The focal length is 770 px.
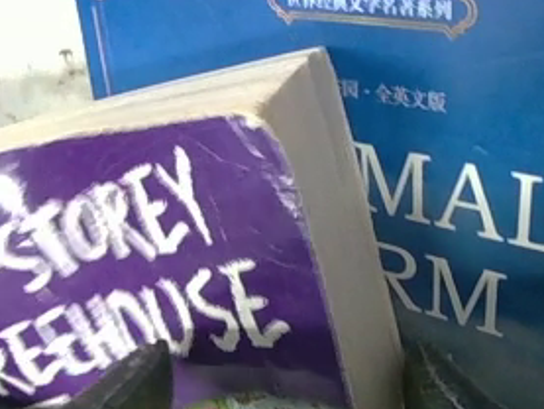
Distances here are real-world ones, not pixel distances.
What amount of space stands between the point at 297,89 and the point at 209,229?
0.089 ft

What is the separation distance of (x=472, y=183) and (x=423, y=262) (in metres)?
0.019

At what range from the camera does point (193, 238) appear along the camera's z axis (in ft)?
0.434

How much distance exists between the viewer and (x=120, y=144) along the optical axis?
13.4 centimetres

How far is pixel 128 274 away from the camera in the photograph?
5.80 inches

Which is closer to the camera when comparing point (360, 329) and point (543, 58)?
point (543, 58)

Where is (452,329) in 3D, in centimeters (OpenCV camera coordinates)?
(3.3, 2.3, 13.8)

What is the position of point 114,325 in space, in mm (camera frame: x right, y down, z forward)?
(-32, 25, 158)

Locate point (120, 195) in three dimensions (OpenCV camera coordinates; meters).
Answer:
(-0.027, -0.001, 0.139)

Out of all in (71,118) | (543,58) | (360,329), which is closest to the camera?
(543,58)

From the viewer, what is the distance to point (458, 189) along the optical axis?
0.127m

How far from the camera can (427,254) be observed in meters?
0.136

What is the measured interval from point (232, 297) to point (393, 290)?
0.032 m

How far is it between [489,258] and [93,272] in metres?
0.077

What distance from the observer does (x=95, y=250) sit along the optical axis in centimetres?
15.1

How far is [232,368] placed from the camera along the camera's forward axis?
14.1 centimetres

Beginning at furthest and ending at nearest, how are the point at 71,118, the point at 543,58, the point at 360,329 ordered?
the point at 71,118
the point at 360,329
the point at 543,58

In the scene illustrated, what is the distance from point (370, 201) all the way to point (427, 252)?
0.014m

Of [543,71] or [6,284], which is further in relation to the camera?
[6,284]

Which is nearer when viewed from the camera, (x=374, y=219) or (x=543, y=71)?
(x=543, y=71)

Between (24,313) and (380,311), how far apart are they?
8.2 centimetres

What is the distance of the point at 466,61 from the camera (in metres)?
0.118

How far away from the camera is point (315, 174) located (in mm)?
122
